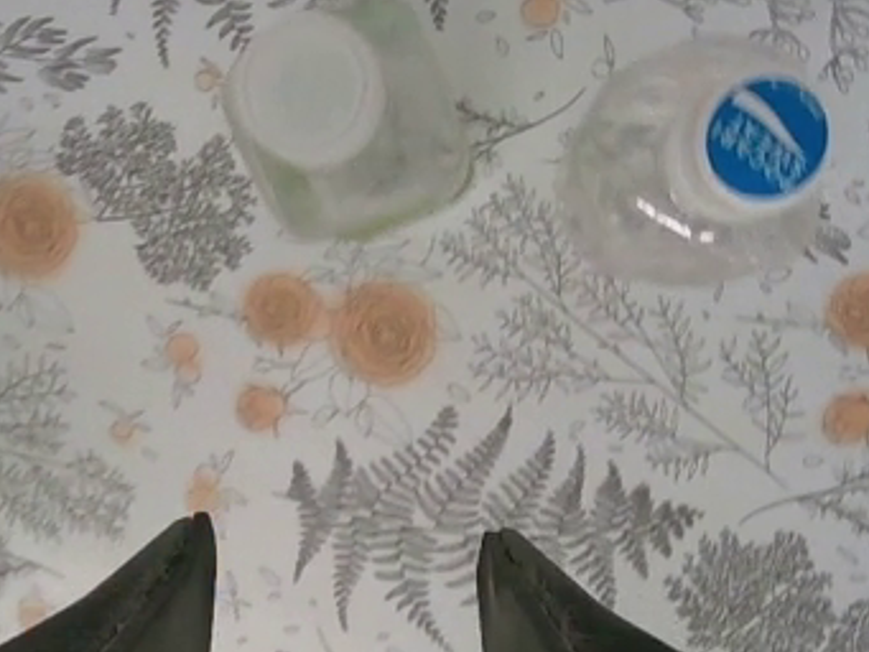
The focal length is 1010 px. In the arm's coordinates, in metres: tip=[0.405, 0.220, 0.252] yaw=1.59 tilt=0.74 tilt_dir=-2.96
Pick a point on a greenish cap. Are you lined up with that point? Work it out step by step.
Greenish cap: pixel (301, 92)
Where the gripper would land if lowered straight down: (445, 379)
Error right in the picture ≈ -0.022 m
Error up in the picture ≈ 0.079 m
Picture right, in the arm's axes = (cos(yaw), sin(yaw)) = (cos(1.59), sin(1.59)) = (-0.019, 1.000)
Picture up, in the arm's axes = (-sin(yaw), cos(yaw)) = (-1.000, -0.019)
Move = error right × picture right + error up × picture up = -0.022 × (-0.019, 1.000) + 0.079 × (-1.000, -0.019) = (-0.079, -0.024) m
Goal = tip + move = (0.405, 0.220) + (-0.079, -0.024) = (0.326, 0.196) m
Distance to move = √((-0.079)² + (-0.024)²) = 0.083 m
Lined up (within 0.02 m)? 0.083 ≥ 0.02, so no
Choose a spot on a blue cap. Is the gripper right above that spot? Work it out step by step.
Blue cap: pixel (768, 138)
Where the gripper would land if lowered straight down: (445, 379)
Error right in the picture ≈ 0.075 m
Error up in the picture ≈ 0.068 m
Picture right, in the arm's axes = (cos(yaw), sin(yaw)) = (cos(1.59), sin(1.59)) = (-0.019, 1.000)
Picture up, in the arm's axes = (-sin(yaw), cos(yaw)) = (-1.000, -0.019)
Move = error right × picture right + error up × picture up = 0.075 × (-0.019, 1.000) + 0.068 × (-1.000, -0.019) = (-0.069, 0.074) m
Goal = tip + move = (0.405, 0.220) + (-0.069, 0.074) = (0.336, 0.294) m
Distance to move = √((-0.069)² + 0.074²) = 0.101 m
Lined up (within 0.02 m)? 0.101 ≥ 0.02, so no
